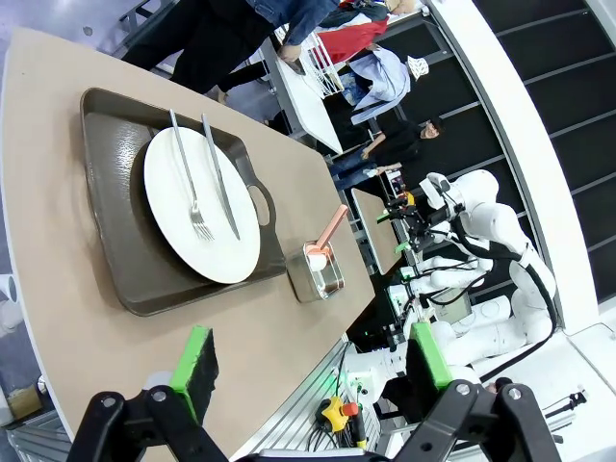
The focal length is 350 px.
Which one's further back, the surface at (400, 110) or the surface at (372, 243)?
The surface at (400, 110)
From where the camera is, is the surface at (258, 440) the more distant one compared to the surface at (378, 290)?
No
Give the depth of the surface at (279, 381) relative to the camera. Give it in feet.
About 1.8 ft
How much extra distance from the camera does the surface at (597, 290) have compared with the surface at (376, 438), in feet?
About 8.2 ft
How distant is the surface at (279, 381) from the surface at (597, 290), in feet?
About 17.1 ft
